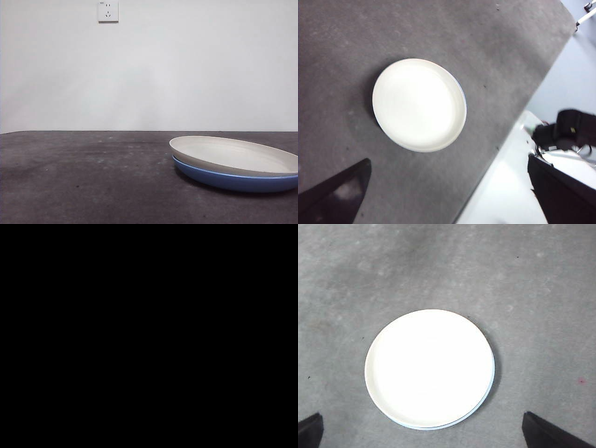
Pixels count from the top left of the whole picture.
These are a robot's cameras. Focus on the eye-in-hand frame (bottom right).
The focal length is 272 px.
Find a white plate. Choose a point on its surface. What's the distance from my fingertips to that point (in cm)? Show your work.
Where the fingertips would meet: at (424, 421), depth ≈ 12.3 cm
White plate: at (429, 368), depth ≈ 45.4 cm
Ahead = object depth − fingertip depth = 45.4 − 12.3 = 33.1 cm
Right of the fingertips ≈ 1.1 cm
Down from the fingertips ≈ -0.9 cm
Straight-line distance = √(ahead² + right² + down²) = √(33.1² + 1.1² + (-0.9)²) = 33.1 cm
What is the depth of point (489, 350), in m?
0.425
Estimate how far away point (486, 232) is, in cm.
59.3
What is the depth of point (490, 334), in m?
0.468
